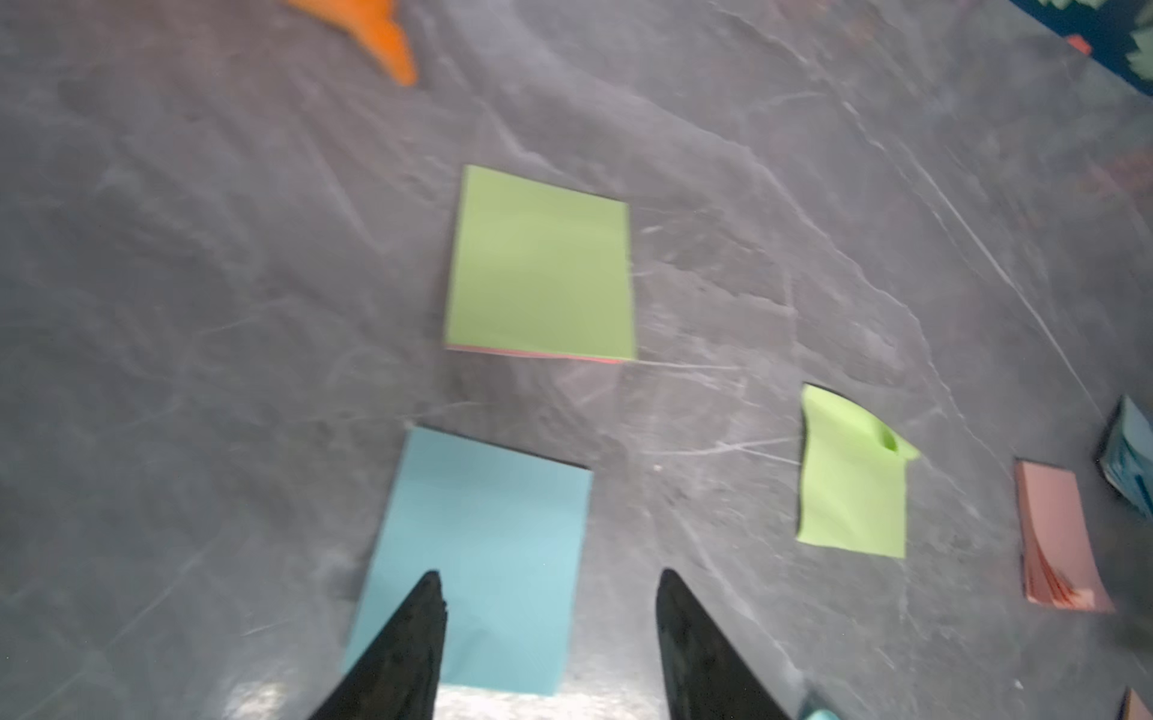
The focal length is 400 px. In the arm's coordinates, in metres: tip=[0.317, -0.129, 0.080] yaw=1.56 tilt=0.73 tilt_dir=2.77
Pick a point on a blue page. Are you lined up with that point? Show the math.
Blue page: pixel (486, 508)
Where the gripper would land if lowered straight down: (506, 535)
Gap right in the picture: about -0.007 m
Gap up in the picture: about 0.010 m
Picture right, in the arm's axes = (cos(yaw), sin(yaw)) = (cos(1.56), sin(1.56)) = (0.011, 1.000)
Picture up, in the arm's axes = (-sin(yaw), cos(yaw)) = (-1.000, 0.011)
Move = gap right * picture right + gap up * picture up = -0.007 * (0.011, 1.000) + 0.010 * (-1.000, 0.011) = (-0.010, -0.007) m
New position = tip + move = (0.317, -0.129) + (-0.010, -0.007) = (0.307, -0.136) m
Length of the move = sqrt((-0.010)^2 + (-0.007)^2) = 0.012 m
Lined up (within 0.02 m)? 0.012 < 0.02, so yes
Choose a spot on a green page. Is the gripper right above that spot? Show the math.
Green page: pixel (542, 278)
Where the gripper would land if lowered straight down: (506, 535)
Gap right in the picture: about 0.012 m
Gap up in the picture: about 0.098 m
Picture right, in the arm's axes = (cos(yaw), sin(yaw)) = (cos(1.56), sin(1.56)) = (0.011, 1.000)
Picture up, in the arm's axes = (-sin(yaw), cos(yaw)) = (-1.000, 0.011)
Move = gap right * picture right + gap up * picture up = 0.012 * (0.011, 1.000) + 0.098 * (-1.000, 0.011) = (-0.098, 0.013) m
New position = tip + move = (0.317, -0.129) + (-0.098, 0.013) = (0.219, -0.116) m
Length of the move = sqrt((-0.098)^2 + 0.013^2) = 0.099 m
Lined up (within 0.02 m)? 0.099 >= 0.02, so no
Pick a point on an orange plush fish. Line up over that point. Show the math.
Orange plush fish: pixel (382, 31)
Where the gripper would land if lowered straight down: (506, 535)
Gap right in the picture: about -0.054 m
Gap up in the picture: about 0.166 m
Picture right, in the arm's axes = (cos(yaw), sin(yaw)) = (cos(1.56), sin(1.56)) = (0.011, 1.000)
Picture up, in the arm's axes = (-sin(yaw), cos(yaw)) = (-1.000, 0.011)
Move = gap right * picture right + gap up * picture up = -0.054 * (0.011, 1.000) + 0.166 * (-1.000, 0.011) = (-0.167, -0.052) m
New position = tip + move = (0.317, -0.129) + (-0.167, -0.052) = (0.150, -0.181) m
Length of the move = sqrt((-0.167)^2 + (-0.052)^2) = 0.175 m
Lined up before moving (within 0.02 m)? 0.175 >= 0.02, so no
